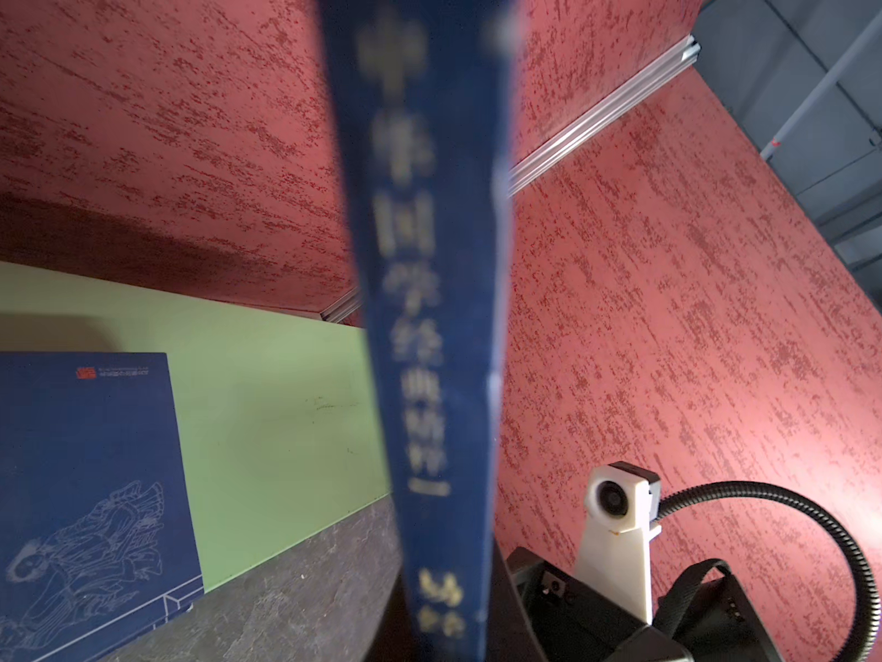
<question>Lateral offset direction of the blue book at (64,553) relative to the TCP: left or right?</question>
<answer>It's left for the blue book at (64,553).</answer>
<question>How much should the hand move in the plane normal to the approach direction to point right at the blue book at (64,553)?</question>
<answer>Go 0.165 metres to the left and 0.063 metres down.</answer>
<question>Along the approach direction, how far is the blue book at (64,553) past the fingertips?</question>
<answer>Close to 0.039 metres.</answer>
